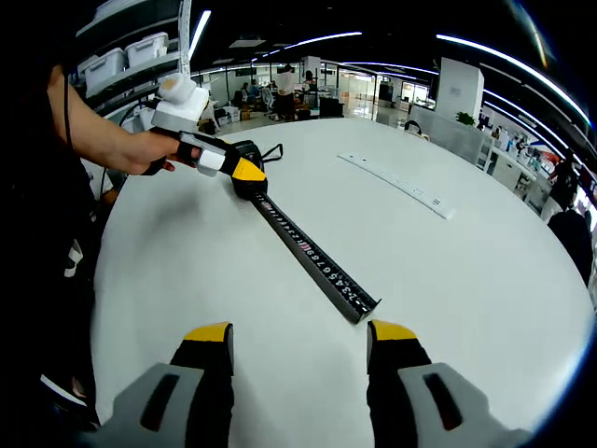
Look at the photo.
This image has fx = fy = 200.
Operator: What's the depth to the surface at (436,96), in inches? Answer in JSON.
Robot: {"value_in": 134.3}
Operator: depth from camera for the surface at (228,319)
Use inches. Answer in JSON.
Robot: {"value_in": 6.3}
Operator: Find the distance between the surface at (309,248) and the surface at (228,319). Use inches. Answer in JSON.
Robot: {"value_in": 4.5}
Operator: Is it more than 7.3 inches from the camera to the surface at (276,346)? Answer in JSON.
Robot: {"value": false}
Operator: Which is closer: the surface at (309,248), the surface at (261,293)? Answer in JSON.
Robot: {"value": "surface at (261,293)"}
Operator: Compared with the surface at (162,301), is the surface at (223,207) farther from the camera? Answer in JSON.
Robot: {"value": true}
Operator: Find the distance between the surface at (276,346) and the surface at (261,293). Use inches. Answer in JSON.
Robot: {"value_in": 2.2}
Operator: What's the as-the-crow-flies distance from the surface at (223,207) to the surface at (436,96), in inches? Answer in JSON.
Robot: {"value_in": 234.8}
